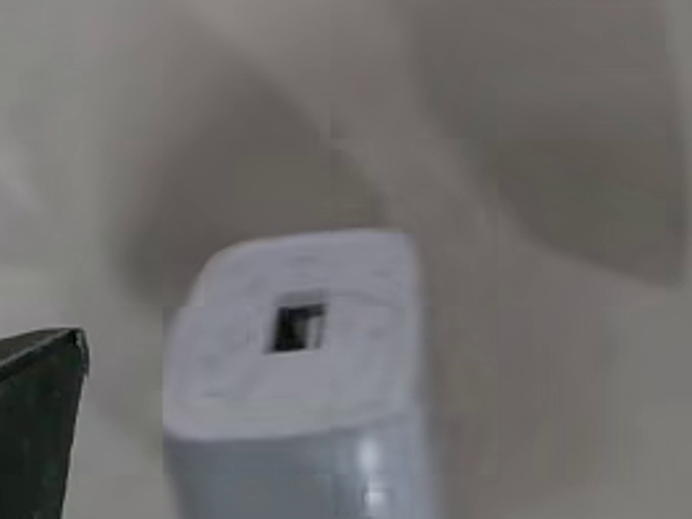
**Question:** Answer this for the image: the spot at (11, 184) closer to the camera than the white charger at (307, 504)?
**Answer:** no

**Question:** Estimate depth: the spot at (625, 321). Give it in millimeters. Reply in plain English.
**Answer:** The distance between the lens and the spot at (625, 321) is 117 millimetres.

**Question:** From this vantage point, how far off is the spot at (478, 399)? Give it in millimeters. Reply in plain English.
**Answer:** Measured from the camera, the spot at (478, 399) is 121 millimetres away.

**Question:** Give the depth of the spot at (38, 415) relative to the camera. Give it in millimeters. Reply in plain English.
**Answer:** The spot at (38, 415) appears at a camera distance of 88 millimetres.

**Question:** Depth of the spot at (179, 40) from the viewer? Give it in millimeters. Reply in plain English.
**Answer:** The distance between the lens and the spot at (179, 40) is 104 millimetres.

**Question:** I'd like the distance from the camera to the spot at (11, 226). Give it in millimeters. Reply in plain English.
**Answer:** The spot at (11, 226) appears at a camera distance of 112 millimetres.

